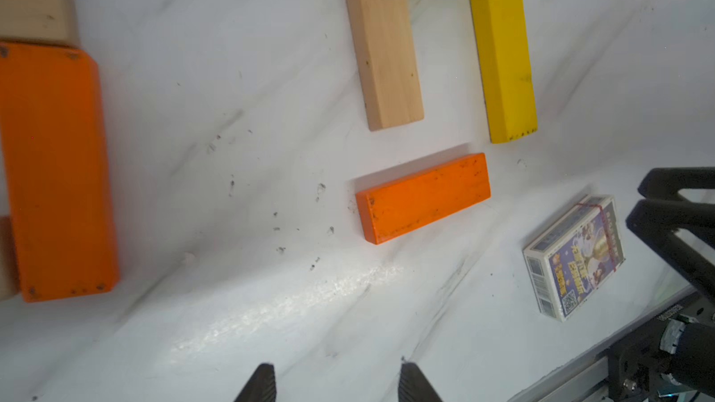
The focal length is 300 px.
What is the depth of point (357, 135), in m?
0.17
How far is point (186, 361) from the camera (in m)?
0.15
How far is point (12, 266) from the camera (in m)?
0.11
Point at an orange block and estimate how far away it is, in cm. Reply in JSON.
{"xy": [46, 80], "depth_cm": 11.1}
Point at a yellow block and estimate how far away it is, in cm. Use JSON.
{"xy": [495, 5], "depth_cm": 18.6}
